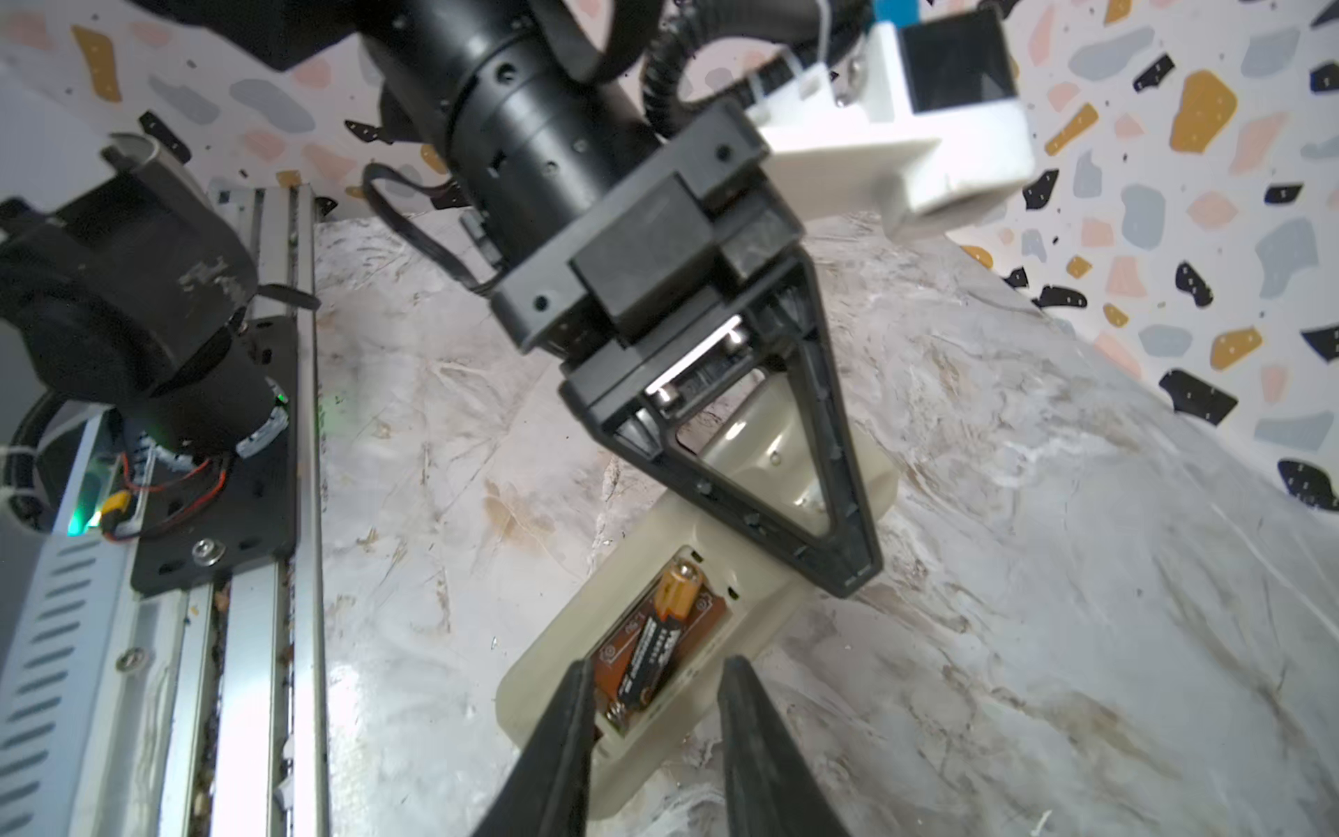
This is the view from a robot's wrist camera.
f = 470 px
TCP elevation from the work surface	6.9 in
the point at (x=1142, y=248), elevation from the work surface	3.1 in
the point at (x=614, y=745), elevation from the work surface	4.8 in
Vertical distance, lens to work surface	11.0 in
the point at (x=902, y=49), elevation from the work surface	9.9 in
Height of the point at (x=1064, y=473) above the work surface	0.0 in
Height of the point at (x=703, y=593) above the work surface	6.0 in
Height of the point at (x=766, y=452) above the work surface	7.0 in
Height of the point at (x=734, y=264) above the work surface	8.7 in
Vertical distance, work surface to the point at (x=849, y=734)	0.0 in
